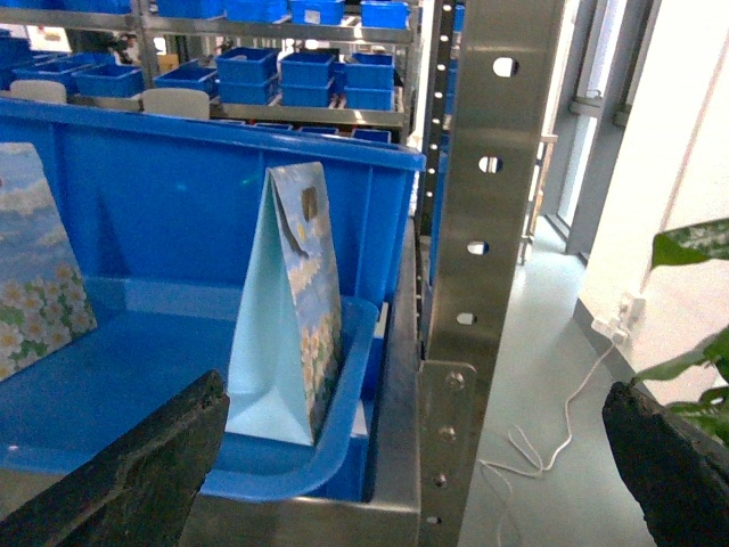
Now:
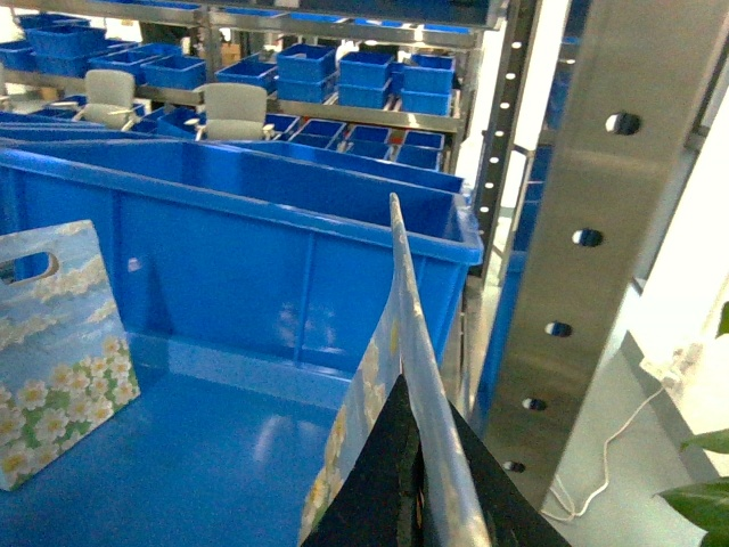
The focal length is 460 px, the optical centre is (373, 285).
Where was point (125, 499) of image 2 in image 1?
[90, 402]
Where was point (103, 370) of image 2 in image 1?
[57, 295]
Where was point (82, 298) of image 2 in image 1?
[29, 219]
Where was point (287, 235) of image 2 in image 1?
[236, 158]
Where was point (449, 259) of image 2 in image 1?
[393, 165]
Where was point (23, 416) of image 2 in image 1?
out of view
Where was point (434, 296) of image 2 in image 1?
[383, 208]
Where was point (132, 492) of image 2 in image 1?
[97, 397]
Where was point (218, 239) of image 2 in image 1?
[167, 170]
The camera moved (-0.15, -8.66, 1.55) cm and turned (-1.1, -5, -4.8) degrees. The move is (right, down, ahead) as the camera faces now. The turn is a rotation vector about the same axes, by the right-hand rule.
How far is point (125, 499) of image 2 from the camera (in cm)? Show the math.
In image 1: (90, 402)
Lens distortion: small
With the camera's turn undone = (90, 402) rotated by (1.1, 5, 4.8) degrees = (136, 366)
Parallax in y = 366 - 499 = -133 px
Pixels from centre = 366 - 285 = 81 px
Depth = (focal length × move down - pixels from centre × move ahead) / parallax = (460 × (-8.66) - 81 × 1.55) / (-133) = (-3983.6 - 125.55) / (-133) = -4109.15 / (-133) = 30.9 cm
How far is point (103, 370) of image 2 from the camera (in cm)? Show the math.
In image 1: (57, 295)
Lens distortion: small
With the camera's turn undone = (57, 295) rotated by (1.1, 5, 4.8) degrees = (113, 262)
Parallax in y = 262 - 370 = -108 px
Pixels from centre = 262 - 285 = -23 px
Depth = (focal length × move down - pixels from centre × move ahead) / parallax = (460 × (-8.66) - (-23) × 1.55) / (-108) = (-3983.6 - (-35.65)) / (-108) = -3947.95 / (-108) = 36.6 cm
